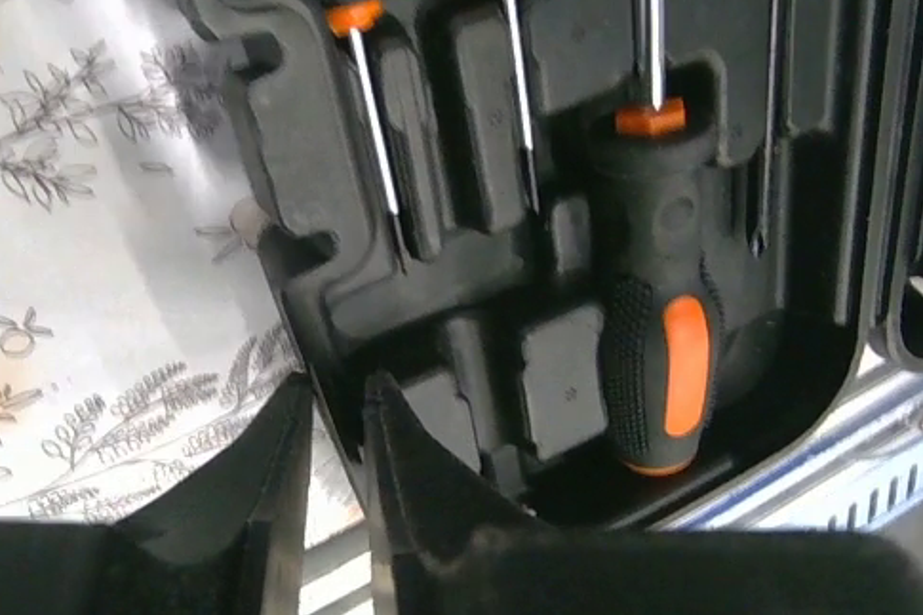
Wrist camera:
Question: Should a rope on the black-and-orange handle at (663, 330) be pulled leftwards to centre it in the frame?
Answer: yes

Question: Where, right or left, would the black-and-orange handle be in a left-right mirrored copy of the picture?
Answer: left

